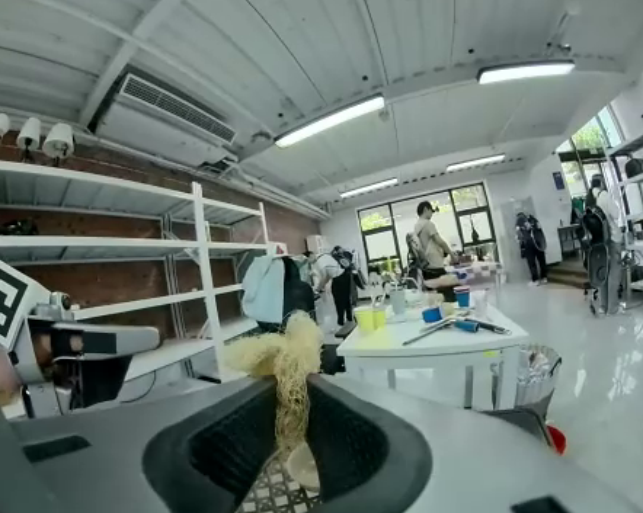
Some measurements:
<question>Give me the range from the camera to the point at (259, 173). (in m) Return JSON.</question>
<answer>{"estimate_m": 3.637}</answer>
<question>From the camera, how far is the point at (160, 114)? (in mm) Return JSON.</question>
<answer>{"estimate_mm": 1479}</answer>
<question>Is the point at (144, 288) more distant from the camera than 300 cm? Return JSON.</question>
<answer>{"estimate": false}</answer>
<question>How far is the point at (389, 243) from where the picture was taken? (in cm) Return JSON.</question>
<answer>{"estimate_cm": 528.2}</answer>
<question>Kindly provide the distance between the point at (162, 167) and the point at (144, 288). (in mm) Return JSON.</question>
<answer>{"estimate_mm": 1395}</answer>
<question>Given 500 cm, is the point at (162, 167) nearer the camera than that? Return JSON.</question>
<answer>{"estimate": true}</answer>
